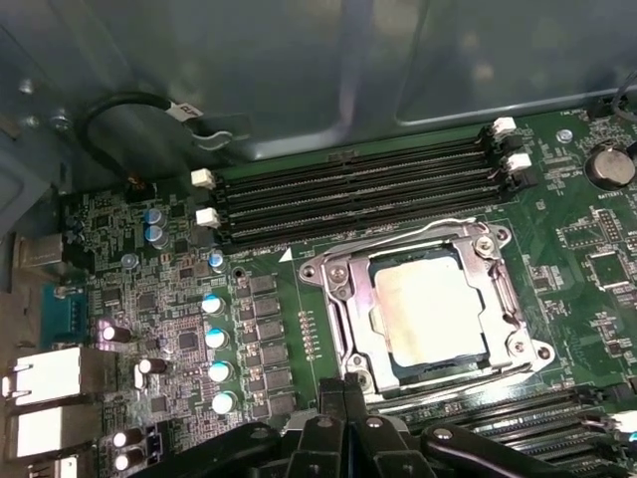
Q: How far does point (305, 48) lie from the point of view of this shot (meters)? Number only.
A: 0.145
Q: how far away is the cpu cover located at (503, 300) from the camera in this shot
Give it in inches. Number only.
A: 6.9
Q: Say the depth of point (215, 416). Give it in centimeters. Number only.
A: 16.4
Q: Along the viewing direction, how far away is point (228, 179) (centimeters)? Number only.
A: 19.5
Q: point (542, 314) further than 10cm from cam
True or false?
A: True
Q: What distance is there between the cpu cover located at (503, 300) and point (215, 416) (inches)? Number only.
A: 5.3
